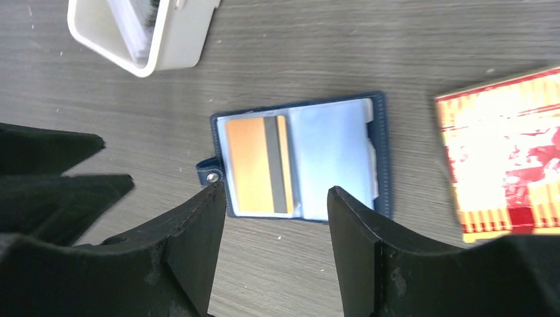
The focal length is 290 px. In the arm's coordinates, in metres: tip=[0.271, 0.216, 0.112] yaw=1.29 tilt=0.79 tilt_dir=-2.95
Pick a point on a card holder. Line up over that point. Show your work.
Card holder: pixel (330, 158)
Spot straight below the gripper: (322, 162)
Error right in the picture ≈ 0.007 m
Error up in the picture ≈ 0.004 m
Picture right, in the arm's axes = (cos(yaw), sin(yaw)) = (cos(1.29), sin(1.29)) = (0.277, 0.961)
Picture up, in the arm's axes = (-sin(yaw), cos(yaw)) = (-0.961, 0.277)
Move = error right × picture right + error up × picture up = 0.007 × (0.277, 0.961) + 0.004 × (-0.961, 0.277) = (-0.002, 0.008) m
Target = tip + move = (0.271, 0.216) + (-0.002, 0.008) = (0.269, 0.224) m
Distance to move = √((-0.002)² + 0.008²) = 0.008 m
Lined up before the move (within 0.02 m)? 0.008 < 0.02, so yes
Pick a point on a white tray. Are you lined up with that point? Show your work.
White tray: pixel (178, 46)
Spot straight below the gripper: (322, 162)
Error right in the picture ≈ -0.112 m
Error up in the picture ≈ 0.089 m
Picture right, in the arm's axes = (cos(yaw), sin(yaw)) = (cos(1.29), sin(1.29)) = (0.277, 0.961)
Picture up, in the arm's axes = (-sin(yaw), cos(yaw)) = (-0.961, 0.277)
Move = error right × picture right + error up × picture up = -0.112 × (0.277, 0.961) + 0.089 × (-0.961, 0.277) = (-0.117, -0.083) m
Target = tip + move = (0.271, 0.216) + (-0.117, -0.083) = (0.154, 0.133) m
Distance to move = √((-0.117)² + (-0.083)²) = 0.143 m
Lined up (within 0.02 m)? 0.143 ≥ 0.02, so no
